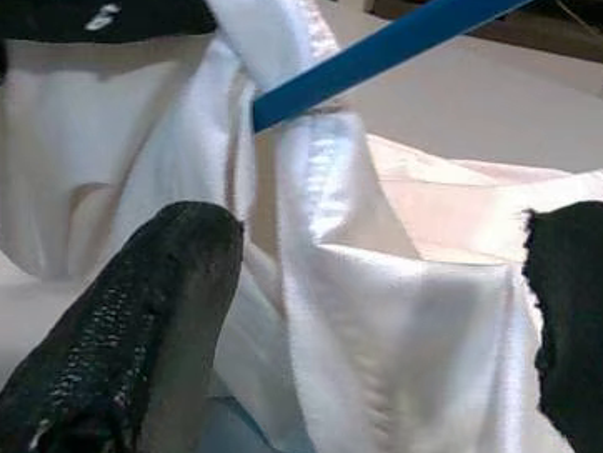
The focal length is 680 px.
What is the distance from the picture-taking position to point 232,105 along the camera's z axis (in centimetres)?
16.4

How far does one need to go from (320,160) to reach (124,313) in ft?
0.29

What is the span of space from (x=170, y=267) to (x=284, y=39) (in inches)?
3.70

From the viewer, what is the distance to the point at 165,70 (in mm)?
192

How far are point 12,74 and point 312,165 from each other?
0.367ft

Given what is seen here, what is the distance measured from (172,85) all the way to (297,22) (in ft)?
0.17

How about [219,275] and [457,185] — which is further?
[457,185]

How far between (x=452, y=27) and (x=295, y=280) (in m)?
0.07

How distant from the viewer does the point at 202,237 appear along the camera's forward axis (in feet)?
0.31

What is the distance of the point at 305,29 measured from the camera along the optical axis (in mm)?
159

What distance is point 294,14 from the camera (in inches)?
6.27

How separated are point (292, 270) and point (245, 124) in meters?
0.04

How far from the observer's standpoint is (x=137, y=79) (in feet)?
0.65

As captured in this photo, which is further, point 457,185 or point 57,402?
point 457,185

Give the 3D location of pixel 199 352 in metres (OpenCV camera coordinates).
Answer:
(-0.013, 0.015, 0.085)

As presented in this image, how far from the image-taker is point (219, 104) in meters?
0.17

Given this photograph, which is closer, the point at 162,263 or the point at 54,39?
the point at 162,263

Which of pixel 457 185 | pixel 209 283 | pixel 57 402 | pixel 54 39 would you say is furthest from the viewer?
pixel 457 185

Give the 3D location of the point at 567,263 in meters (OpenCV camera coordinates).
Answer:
(0.037, 0.005, 0.091)

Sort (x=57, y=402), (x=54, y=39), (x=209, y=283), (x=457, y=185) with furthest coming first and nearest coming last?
(x=457, y=185), (x=54, y=39), (x=209, y=283), (x=57, y=402)

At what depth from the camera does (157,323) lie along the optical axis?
0.07 meters

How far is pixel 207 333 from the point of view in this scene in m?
0.09

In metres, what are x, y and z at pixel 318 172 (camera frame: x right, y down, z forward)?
(0.004, -0.013, 0.153)
